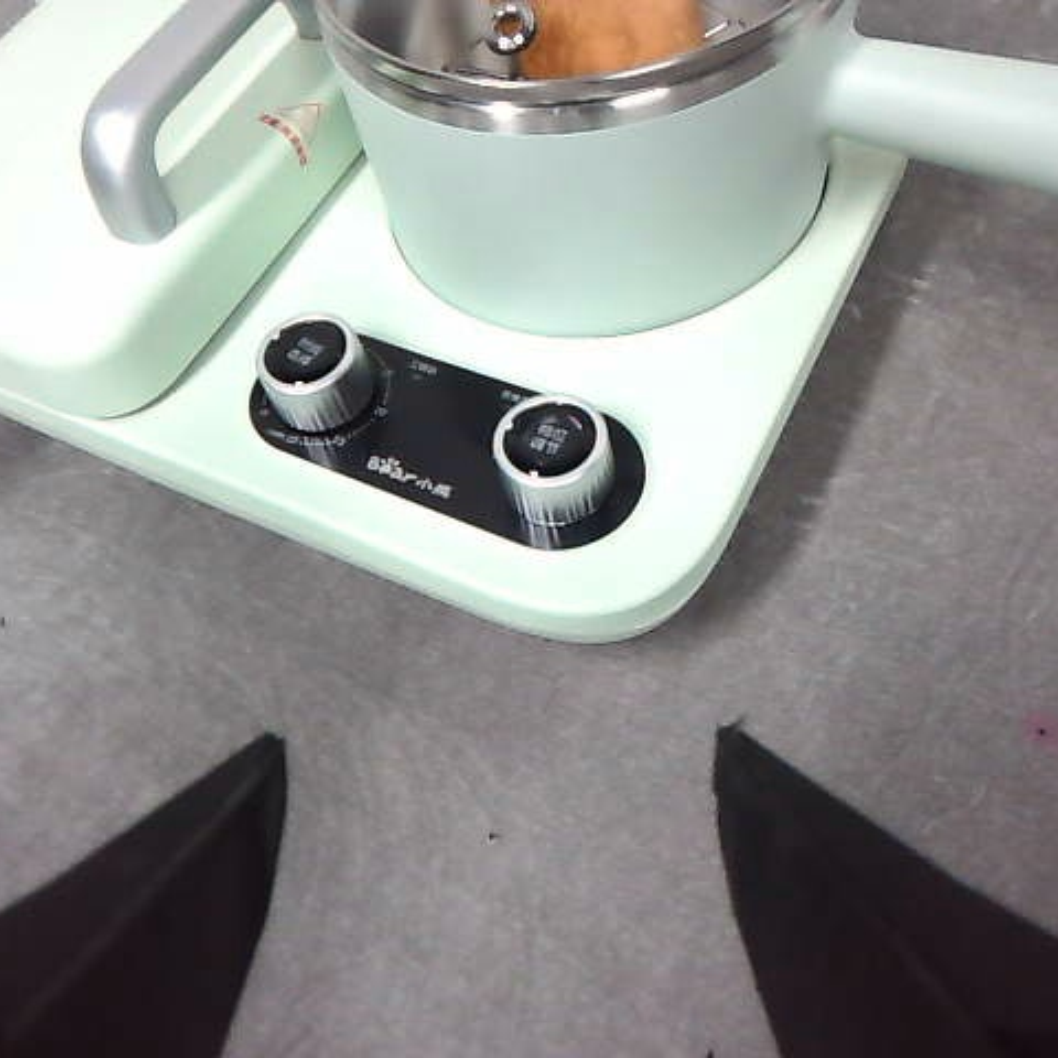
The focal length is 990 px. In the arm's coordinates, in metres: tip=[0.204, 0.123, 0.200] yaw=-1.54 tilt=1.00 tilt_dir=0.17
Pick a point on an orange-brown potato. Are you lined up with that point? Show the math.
Orange-brown potato: pixel (587, 34)
Going straight down, the gripper lands at: (637, 1019)
Offset right in the picture ≈ 0.017 m (as if seen from straight overhead; perspective puts the point's pixel left of the landing spot)
Offset up in the picture ≈ 0.226 m
Picture right, in the arm's axes = (cos(yaw), sin(yaw)) = (cos(-1.54), sin(-1.54)) = (0.031, -1.000)
Picture up, in the arm's axes = (-sin(yaw), cos(yaw)) = (1.000, 0.031)
Move = offset right × picture right + offset up × picture up = 0.017 × (0.031, -1.000) + 0.226 × (1.000, 0.031) = (0.227, -0.010) m
Target = tip + move = (0.204, 0.123) + (0.227, -0.010) = (0.431, 0.113) m
Length of the move = √(0.227² + (-0.010)²) = 0.227 m
Lined up (within 0.02 m)? 0.227 ≥ 0.02, so no
